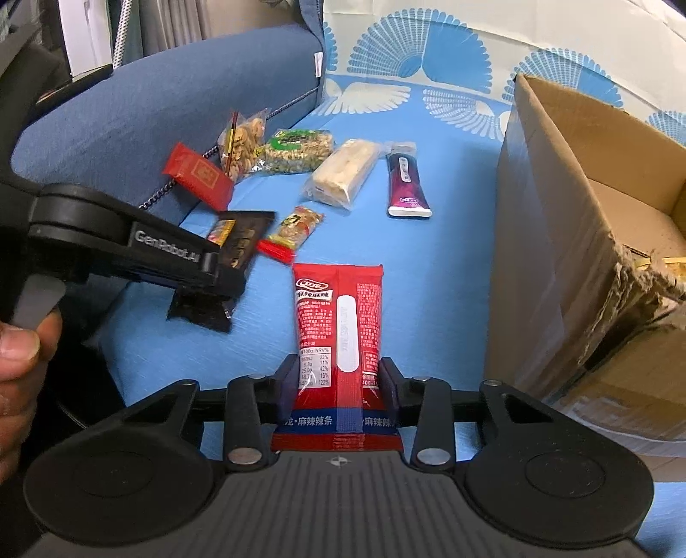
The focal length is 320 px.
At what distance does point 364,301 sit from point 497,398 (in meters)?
0.100

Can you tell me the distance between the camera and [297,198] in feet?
0.994

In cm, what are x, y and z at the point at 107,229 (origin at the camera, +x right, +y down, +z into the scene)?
(-7.6, -1.9, 8.3)

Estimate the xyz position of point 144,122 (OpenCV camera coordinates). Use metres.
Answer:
(-0.176, -0.149, 0.220)

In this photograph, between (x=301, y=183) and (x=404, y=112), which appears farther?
(x=404, y=112)

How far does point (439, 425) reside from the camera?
0.068 metres

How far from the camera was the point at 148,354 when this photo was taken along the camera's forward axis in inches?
7.50

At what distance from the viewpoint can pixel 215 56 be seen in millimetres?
292

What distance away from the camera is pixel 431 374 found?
0.177 meters

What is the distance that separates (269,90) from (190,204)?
0.214 metres

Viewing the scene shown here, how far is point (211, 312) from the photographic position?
198 mm

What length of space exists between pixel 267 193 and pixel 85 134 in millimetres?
193

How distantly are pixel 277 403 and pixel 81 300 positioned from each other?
204 mm

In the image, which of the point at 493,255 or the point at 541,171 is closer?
the point at 541,171

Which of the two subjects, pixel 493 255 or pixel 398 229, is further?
pixel 398 229

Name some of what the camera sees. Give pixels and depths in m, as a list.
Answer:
- red spicy-strip packet (339, 326): 0.153 m
- brown cardboard box (558, 241): 0.097 m

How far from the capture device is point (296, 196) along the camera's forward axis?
1.005 feet

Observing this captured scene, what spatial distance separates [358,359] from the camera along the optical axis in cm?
13.9
